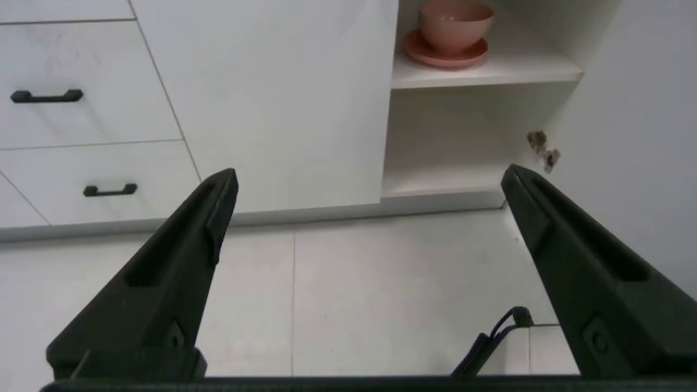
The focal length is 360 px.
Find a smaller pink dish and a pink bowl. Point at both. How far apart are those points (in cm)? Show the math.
Smaller pink dish: pixel (419, 50), depth ≈ 69.4 cm
Pink bowl: pixel (449, 22), depth ≈ 64.7 cm
Offset across the image ≈ 5.5 cm
Depth offset = 69.4 − 64.7 = 4.7 cm
Distance = √(offset across the image² + depth offset²) = √(5.5² + 4.7²) = 7.2 cm
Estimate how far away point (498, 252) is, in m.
0.865
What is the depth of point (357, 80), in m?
0.620
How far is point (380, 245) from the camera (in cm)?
87.1
